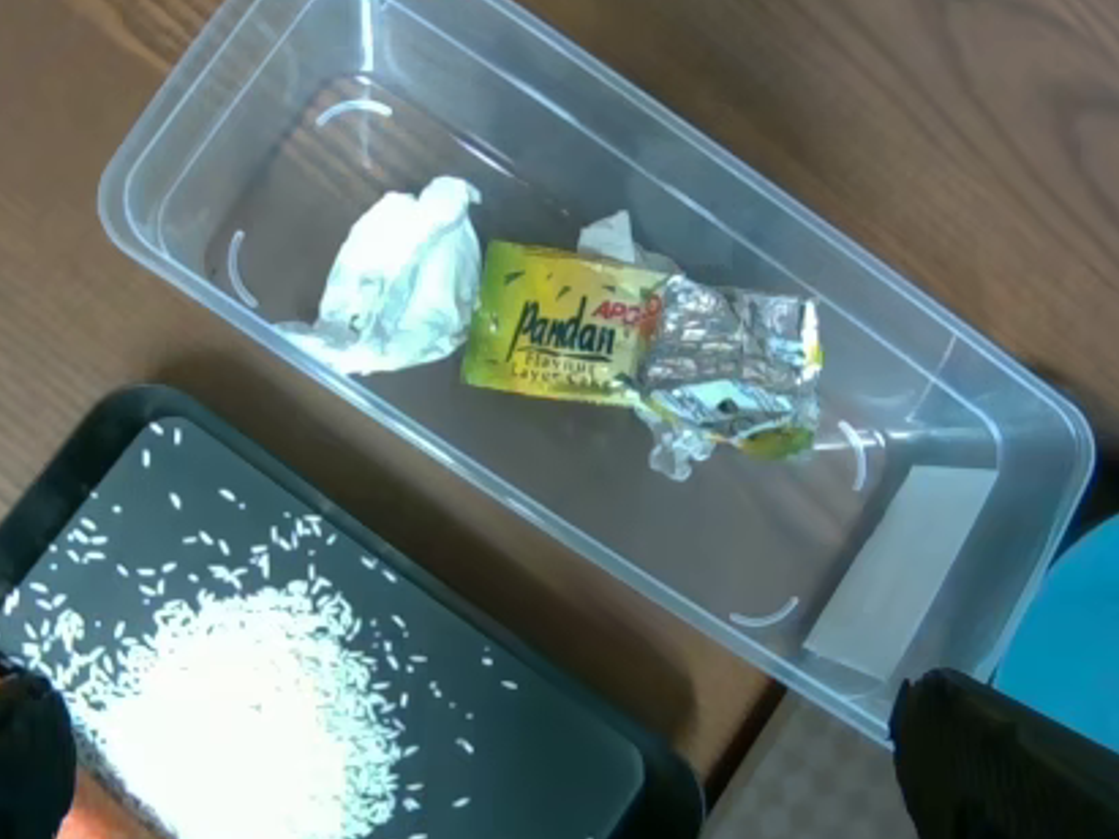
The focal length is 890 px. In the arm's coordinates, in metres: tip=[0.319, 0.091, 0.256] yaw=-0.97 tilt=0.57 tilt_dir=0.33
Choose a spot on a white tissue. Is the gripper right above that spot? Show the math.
White tissue: at (401, 281)
Spot straight below the gripper: (363, 549)
Error right in the image ≈ 0.011 m
Error up in the image ≈ 0.101 m
Image right, in the arm's axes = (cos(yaw), sin(yaw)) = (cos(-0.97), sin(-0.97)) = (0.565, -0.825)
Image up, in the arm's axes = (-sin(yaw), cos(yaw)) = (0.825, 0.565)
Move = error right * image right + error up * image up = 0.011 * (0.565, -0.825) + 0.101 * (0.825, 0.565) = (0.090, 0.048) m
Goal = tip + move = (0.319, 0.091) + (0.090, 0.048) = (0.409, 0.139) m
Length of the move = sqrt(0.090^2 + 0.048^2) = 0.102 m
Lined up (within 0.02 m)? 0.102 >= 0.02, so no
